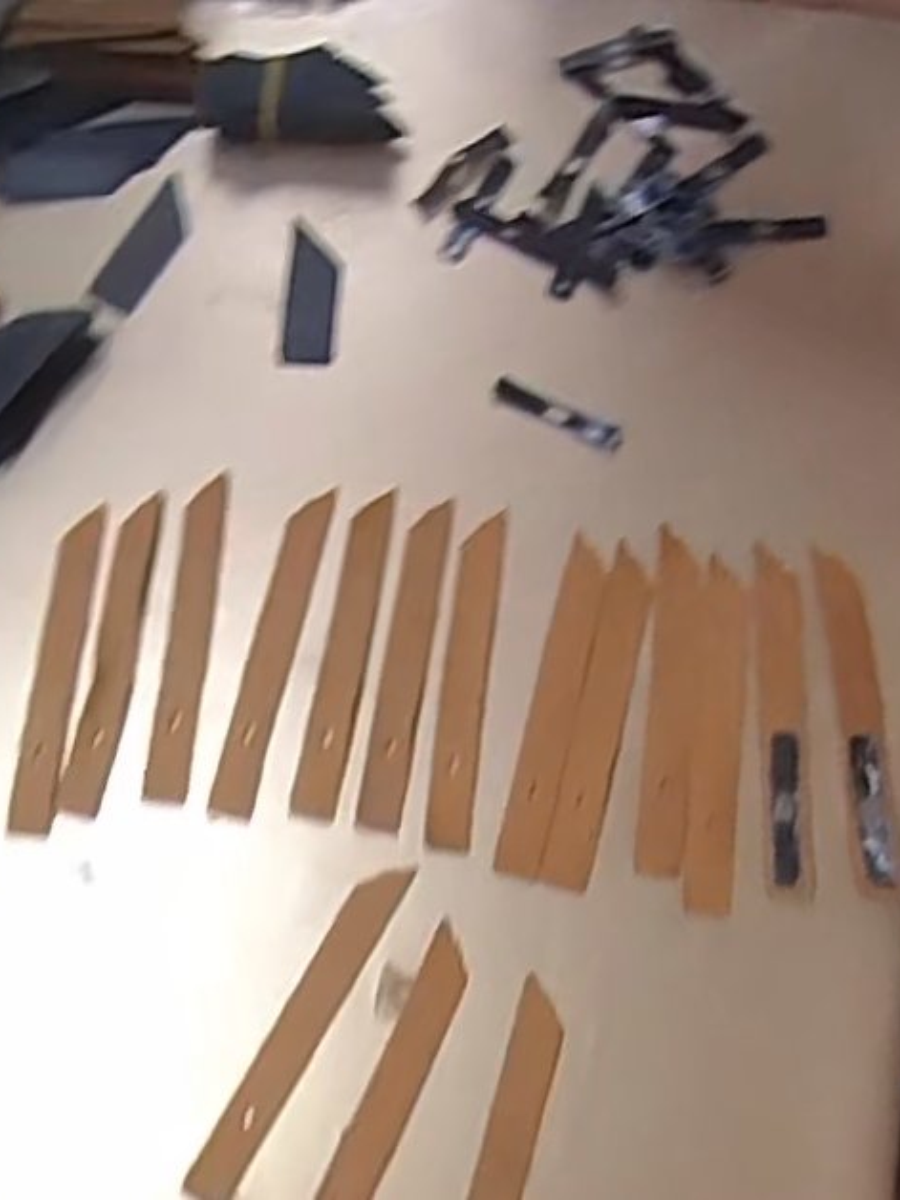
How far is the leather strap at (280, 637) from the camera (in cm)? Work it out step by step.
Edges: (313, 501), (227, 817)
Real span ≈ 12.4 cm
Span in the image = sqrt((313 - 227)^2 + (817 - 501)^2) = 327 px
Focal length ≈ 1130 px
Depth = focal length * real span / span in the image = 1130 * 12.4 / 327 = 42.9 cm
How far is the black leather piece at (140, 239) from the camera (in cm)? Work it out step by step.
Edges: (178, 179), (92, 299)
Real span ≈ 6.3 cm
Span in the image = sqrt((178 - 92)^2 + (299 - 179)^2) = 148 px
Depth = focal length * real span / span in the image = 1130 * 6.3 / 148 = 48.1 cm
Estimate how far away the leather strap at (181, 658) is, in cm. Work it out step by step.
Edges: (213, 480), (162, 803)
Real span ≈ 12.4 cm
Span in the image = sqrt((213 - 162)^2 + (803 - 480)^2) = 327 px
Depth = focal length * real span / span in the image = 1130 * 12.4 / 327 = 42.9 cm
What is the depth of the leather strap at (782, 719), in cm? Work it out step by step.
Edges: (777, 556), (788, 890)
Real span ≈ 12.0 cm
Span in the image = sqrt((788 - 777)^2 + (890 - 556)^2) = 334 px
Depth = focal length * real span / span in the image = 1130 * 12.0 / 334 = 40.6 cm
